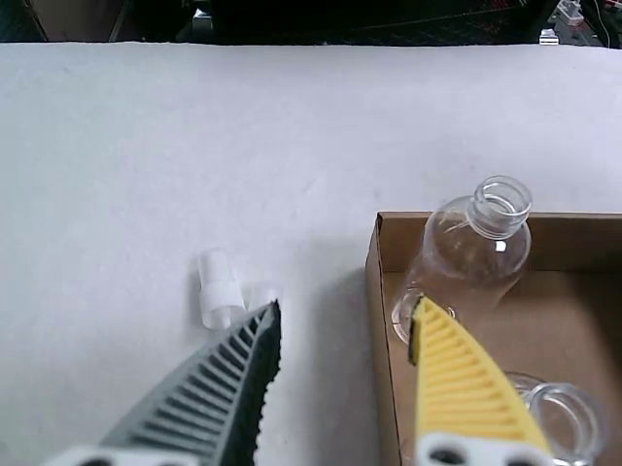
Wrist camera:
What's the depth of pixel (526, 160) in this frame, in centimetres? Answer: 32.7 centimetres
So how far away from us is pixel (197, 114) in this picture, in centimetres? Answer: 33.0 centimetres
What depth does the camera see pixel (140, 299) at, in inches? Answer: 10.3 inches
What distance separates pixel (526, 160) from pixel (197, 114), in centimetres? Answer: 24.6 centimetres
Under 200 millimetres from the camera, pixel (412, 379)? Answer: no
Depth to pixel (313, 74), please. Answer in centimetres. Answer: 35.8 centimetres
